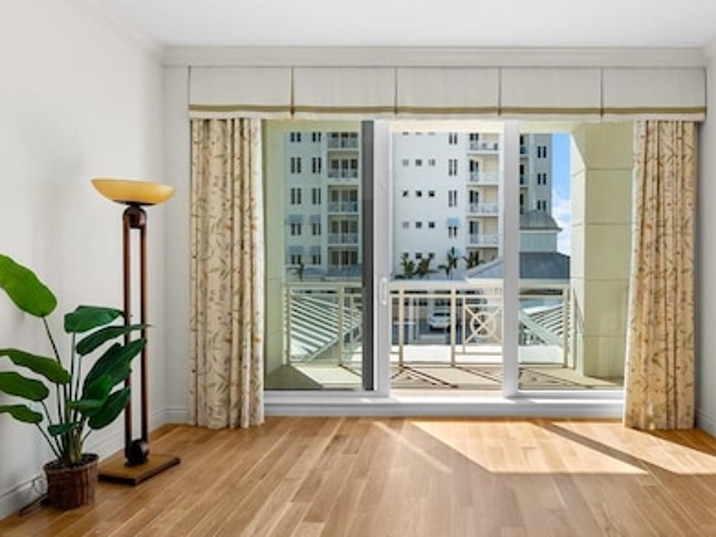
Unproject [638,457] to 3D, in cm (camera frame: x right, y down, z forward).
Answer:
(168, 113, 370)

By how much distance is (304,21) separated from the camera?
3956mm

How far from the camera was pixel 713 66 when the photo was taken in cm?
408

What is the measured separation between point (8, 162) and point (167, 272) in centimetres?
172

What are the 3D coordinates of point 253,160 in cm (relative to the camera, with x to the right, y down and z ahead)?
(-72, -77, 463)

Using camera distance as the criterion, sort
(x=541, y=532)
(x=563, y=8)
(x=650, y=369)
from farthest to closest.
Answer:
(x=650, y=369), (x=563, y=8), (x=541, y=532)

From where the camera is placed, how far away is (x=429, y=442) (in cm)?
411

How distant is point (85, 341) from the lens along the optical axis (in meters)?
3.29

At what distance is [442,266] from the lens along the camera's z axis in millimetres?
5256

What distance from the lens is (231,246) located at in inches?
183

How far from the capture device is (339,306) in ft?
16.2

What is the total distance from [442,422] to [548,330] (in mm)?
1066

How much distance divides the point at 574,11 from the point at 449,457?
2721 mm

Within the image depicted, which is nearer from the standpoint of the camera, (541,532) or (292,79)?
(541,532)

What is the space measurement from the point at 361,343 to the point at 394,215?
103cm

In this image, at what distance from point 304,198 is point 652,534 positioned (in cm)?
327

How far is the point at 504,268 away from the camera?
186 inches

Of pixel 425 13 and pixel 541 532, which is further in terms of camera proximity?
pixel 425 13

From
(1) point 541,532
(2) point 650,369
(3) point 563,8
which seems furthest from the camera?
(2) point 650,369

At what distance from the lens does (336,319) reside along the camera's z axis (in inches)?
196

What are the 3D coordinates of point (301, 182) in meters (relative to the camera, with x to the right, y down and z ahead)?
(-0.42, -0.66, 4.93)

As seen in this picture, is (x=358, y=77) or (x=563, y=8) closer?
(x=563, y=8)

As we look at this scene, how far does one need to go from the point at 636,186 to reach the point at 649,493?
7.03 ft
